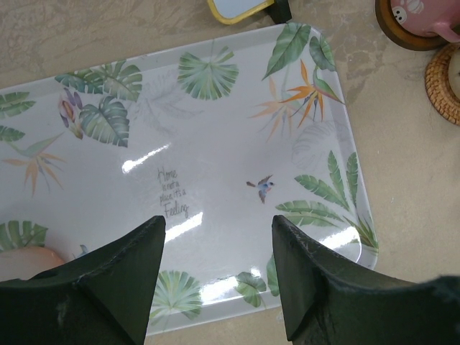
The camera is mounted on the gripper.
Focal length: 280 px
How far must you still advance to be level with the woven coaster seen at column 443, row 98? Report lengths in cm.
Around 20.1 centimetres
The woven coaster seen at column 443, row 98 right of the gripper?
Yes
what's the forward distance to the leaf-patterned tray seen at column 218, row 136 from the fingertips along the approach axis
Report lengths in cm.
Around 17.0 centimetres
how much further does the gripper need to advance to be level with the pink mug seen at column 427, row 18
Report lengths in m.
Around 0.232 metres
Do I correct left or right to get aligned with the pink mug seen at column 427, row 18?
Right
